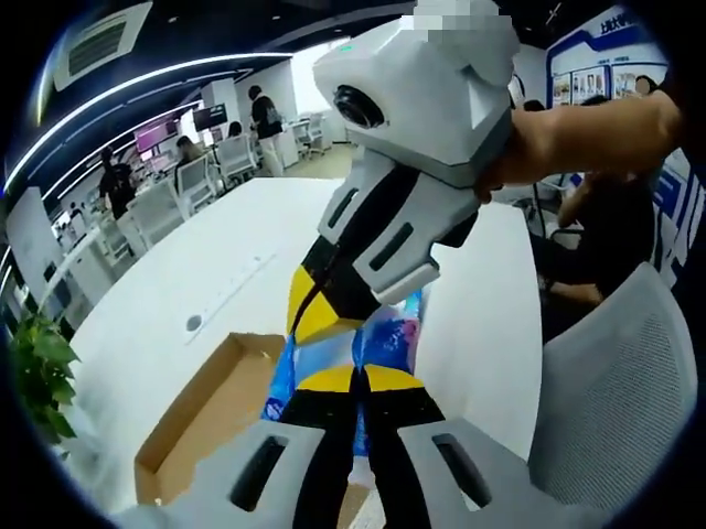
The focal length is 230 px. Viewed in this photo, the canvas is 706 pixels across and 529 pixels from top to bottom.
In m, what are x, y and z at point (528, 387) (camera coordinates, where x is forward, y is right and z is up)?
(0.228, 0.233, -0.173)

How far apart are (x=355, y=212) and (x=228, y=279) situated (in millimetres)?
451

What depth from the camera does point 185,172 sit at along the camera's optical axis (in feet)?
5.501

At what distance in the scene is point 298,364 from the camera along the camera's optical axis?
0.129 meters

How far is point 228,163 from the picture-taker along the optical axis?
99.19 inches

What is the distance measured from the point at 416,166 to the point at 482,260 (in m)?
0.407

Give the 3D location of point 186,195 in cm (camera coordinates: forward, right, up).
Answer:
(174.1, -170.7, 66.0)

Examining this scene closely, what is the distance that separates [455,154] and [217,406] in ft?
1.206

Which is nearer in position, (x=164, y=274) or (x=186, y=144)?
(x=164, y=274)

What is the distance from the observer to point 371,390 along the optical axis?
82mm

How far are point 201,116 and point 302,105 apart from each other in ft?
9.084

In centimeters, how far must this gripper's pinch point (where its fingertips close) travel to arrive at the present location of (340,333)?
1.5

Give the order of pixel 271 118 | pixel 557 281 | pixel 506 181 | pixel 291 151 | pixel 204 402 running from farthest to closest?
pixel 291 151
pixel 271 118
pixel 557 281
pixel 204 402
pixel 506 181

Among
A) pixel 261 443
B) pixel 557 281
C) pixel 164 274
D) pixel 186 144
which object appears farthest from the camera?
pixel 186 144

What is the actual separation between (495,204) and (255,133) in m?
3.404

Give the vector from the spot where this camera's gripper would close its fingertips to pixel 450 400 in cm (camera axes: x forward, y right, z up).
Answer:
(11.9, 11.5, -12.4)

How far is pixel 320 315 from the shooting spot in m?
0.120

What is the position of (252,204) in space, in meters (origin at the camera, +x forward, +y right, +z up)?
(0.768, -0.400, 0.215)

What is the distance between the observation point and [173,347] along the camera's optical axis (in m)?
0.320

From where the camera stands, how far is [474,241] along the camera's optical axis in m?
0.483

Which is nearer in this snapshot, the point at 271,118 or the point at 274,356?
the point at 274,356

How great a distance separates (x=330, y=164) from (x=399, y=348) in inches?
153.79

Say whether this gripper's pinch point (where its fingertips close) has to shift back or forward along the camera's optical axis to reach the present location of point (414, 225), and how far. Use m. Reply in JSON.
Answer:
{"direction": "back", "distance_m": 0.026}

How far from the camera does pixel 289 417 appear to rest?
0.198 feet

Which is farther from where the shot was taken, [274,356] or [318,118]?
[318,118]

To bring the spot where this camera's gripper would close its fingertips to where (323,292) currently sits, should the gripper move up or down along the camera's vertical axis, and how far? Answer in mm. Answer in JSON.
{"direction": "up", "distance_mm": 35}

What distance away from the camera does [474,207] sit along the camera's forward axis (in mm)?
84
